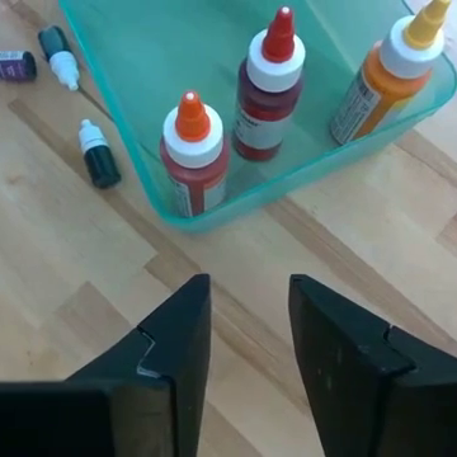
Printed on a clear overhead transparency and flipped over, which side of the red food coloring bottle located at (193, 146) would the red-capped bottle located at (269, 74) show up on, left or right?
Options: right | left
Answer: left
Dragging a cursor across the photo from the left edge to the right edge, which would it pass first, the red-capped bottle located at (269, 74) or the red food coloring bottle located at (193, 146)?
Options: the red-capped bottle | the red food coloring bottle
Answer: the red food coloring bottle
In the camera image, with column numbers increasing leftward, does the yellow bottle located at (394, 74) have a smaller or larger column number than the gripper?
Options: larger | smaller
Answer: smaller
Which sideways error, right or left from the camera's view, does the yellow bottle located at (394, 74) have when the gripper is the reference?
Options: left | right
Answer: right
